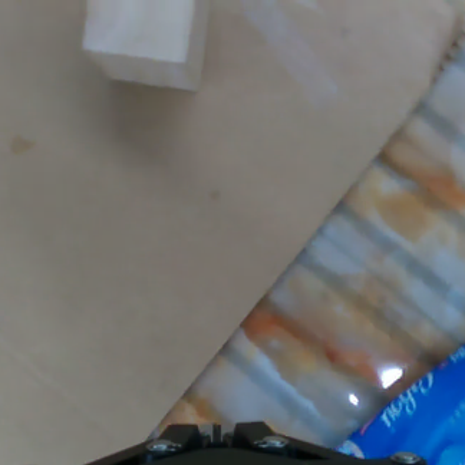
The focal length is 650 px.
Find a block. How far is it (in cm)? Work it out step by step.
Position in the image: (145, 38)
Edge pixels: (85, 33), (204, 46)
Size in pixels = sqrt((204 - 85)^2 + (46 - 33)^2) = 120 px
Actual size ≈ 7.1 cm
Distance = focal length * actual size / size in pixels = 650 * 7.1 / 120 = 38.5 cm
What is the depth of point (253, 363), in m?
0.43
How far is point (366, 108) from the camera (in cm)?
41.6
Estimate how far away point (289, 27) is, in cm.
41.8
